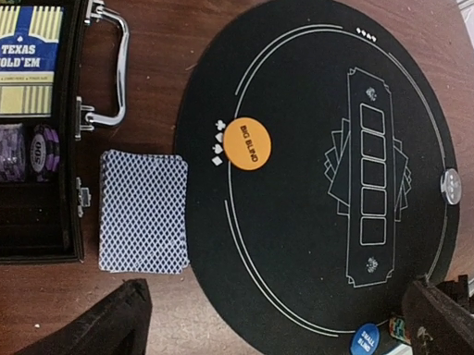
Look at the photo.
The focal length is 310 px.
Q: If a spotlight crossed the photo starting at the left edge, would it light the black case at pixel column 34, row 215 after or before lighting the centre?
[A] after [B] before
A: [B] before
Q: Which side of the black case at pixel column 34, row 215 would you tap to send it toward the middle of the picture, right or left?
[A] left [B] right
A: [A] left
